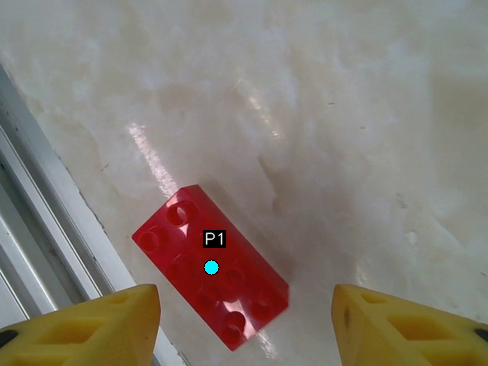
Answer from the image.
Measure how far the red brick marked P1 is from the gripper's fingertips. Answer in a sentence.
It's 2.9 cm.
